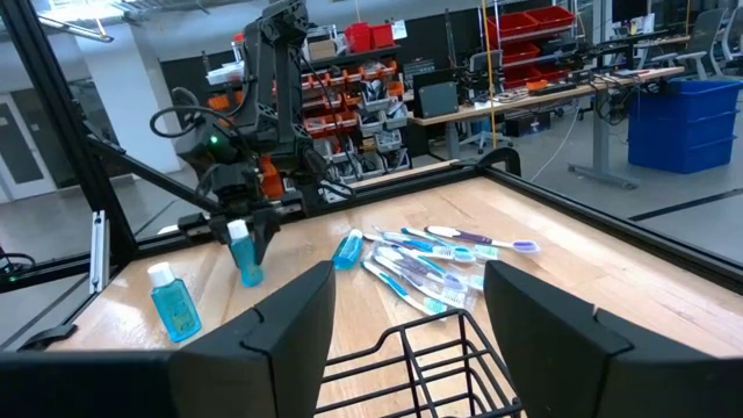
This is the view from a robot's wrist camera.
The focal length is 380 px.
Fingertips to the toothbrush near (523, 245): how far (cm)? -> roughly 39.3 cm
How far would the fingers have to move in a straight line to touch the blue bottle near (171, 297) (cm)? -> About 39.7 cm from the blue bottle near (171, 297).
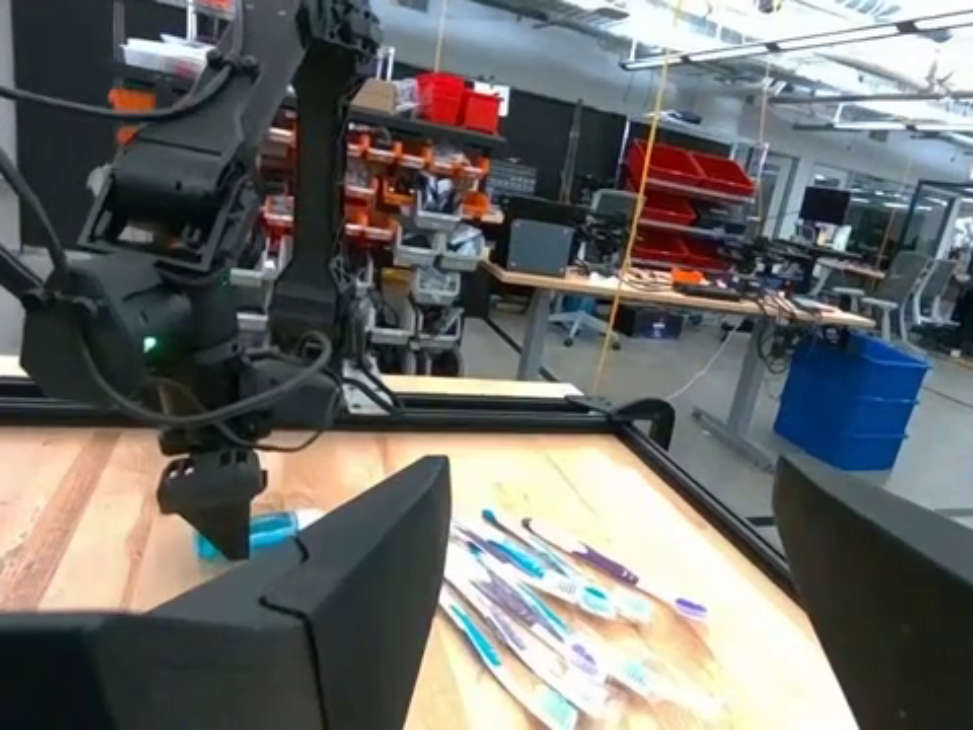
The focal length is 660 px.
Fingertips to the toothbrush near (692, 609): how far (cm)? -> roughly 44.2 cm
